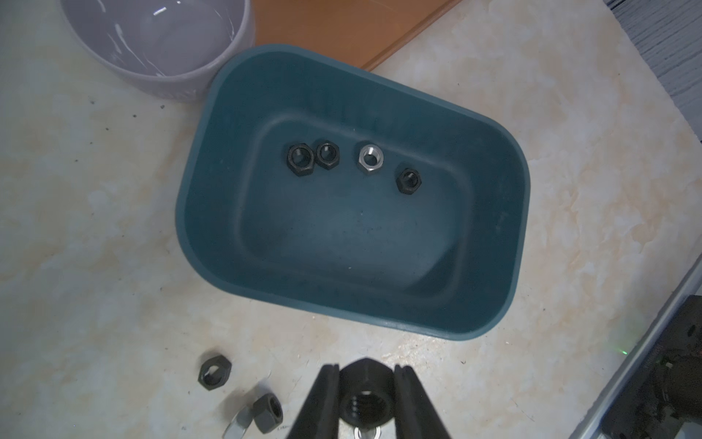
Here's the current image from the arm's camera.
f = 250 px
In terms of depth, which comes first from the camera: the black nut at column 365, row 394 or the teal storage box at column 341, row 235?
The black nut
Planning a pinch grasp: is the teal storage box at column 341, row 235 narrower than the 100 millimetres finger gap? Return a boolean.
False
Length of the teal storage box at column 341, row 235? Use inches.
Approx. 9.4 inches
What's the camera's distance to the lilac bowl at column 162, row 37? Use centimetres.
Approx. 20.5 centimetres
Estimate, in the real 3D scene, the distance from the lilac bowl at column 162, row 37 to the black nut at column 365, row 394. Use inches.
Approx. 11.4 inches
